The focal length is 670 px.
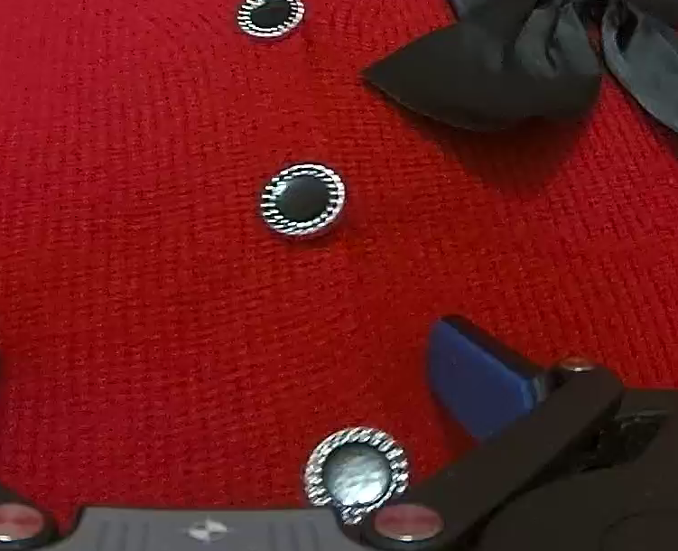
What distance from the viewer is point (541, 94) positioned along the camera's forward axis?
8.01 inches

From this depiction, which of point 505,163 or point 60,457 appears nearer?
point 60,457

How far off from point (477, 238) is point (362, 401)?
0.185 ft

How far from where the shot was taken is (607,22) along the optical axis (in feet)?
0.729

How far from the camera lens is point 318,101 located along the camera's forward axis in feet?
0.647

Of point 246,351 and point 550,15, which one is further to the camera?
point 550,15

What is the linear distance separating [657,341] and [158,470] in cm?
13.3

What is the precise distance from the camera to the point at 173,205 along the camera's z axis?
0.569 feet

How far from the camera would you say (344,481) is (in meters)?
0.144

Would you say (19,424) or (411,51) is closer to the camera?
(19,424)

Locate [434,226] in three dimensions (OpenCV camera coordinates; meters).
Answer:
(0.026, -0.013, 0.182)

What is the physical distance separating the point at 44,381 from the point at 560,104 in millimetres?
170

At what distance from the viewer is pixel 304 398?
0.155m

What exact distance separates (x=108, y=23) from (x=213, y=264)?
100 mm

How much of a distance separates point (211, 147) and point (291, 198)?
28 millimetres

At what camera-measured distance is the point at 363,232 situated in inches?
6.99

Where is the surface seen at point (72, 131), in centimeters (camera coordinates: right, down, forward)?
(-7.7, -4.1, 18.2)

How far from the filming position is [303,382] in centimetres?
15.6

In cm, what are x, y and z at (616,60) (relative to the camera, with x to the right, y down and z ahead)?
(10.1, -7.1, 21.6)

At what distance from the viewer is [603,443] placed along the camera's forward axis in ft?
0.318

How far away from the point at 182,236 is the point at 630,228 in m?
0.129
